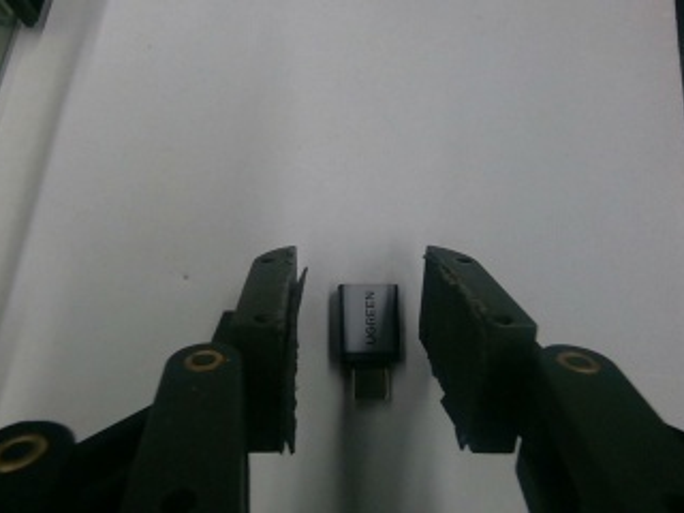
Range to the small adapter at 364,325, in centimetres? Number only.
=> 10.8
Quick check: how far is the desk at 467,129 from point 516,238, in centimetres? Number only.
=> 3.3
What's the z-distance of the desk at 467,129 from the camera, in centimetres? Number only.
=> 13.1
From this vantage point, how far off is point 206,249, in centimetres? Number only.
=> 11.8
